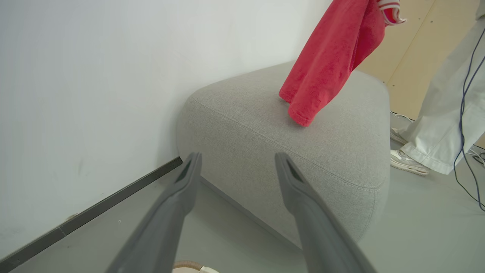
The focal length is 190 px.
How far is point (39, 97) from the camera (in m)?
0.31
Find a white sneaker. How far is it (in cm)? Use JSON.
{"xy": [407, 161], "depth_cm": 94.4}
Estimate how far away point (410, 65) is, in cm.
154.9
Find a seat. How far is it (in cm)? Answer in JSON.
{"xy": [265, 125], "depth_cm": 41.4}
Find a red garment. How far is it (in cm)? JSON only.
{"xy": [329, 56], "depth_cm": 32.4}
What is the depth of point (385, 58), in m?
1.63
